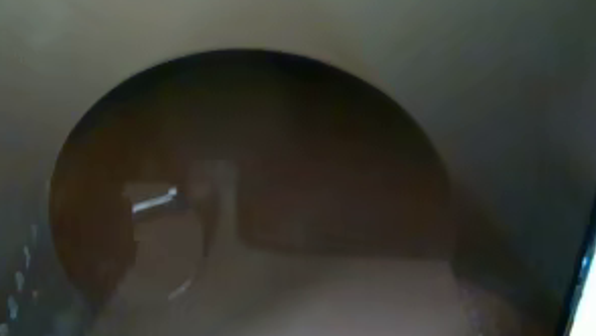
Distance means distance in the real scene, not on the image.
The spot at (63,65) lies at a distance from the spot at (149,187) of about 0.017 m.
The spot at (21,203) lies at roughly 0.077 m from the camera.
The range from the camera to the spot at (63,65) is 0.067 m.
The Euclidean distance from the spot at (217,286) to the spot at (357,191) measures 0.023 m.
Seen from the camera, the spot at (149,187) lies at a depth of 0.077 m.
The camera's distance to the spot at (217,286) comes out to 0.085 m.
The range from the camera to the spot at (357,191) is 0.077 m.
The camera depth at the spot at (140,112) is 0.071 m.
